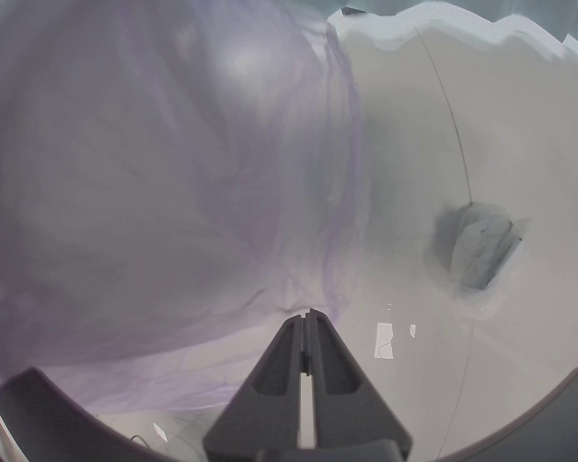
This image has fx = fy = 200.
What's the camera's distance to the spot at x=433, y=85?
A) 31 cm
B) 19 cm
C) 11 cm
Answer: B
Checking: how far is the spot at x=352, y=103 from my camera right now?
A) 47 cm
B) 22 cm
C) 100 cm
D) 10 cm
Answer: B
Find the depth of the spot at x=386, y=173.
A) 20 cm
B) 10 cm
Answer: A
Please report the distance between the lens and the spot at x=467, y=333.
A) 14 cm
B) 26 cm
Answer: A
How far does the camera sit from the spot at x=411, y=358?
A) 26 cm
B) 16 cm
Answer: B
Need depth of the spot at x=428, y=260 from the camera.
A) 48 cm
B) 10 cm
C) 17 cm
D) 29 cm
Answer: C
Work out how far the spot at x=467, y=333 is from the spot at x=433, y=85.
A) 113 cm
B) 17 cm
C) 31 cm
D) 60 cm
Answer: C
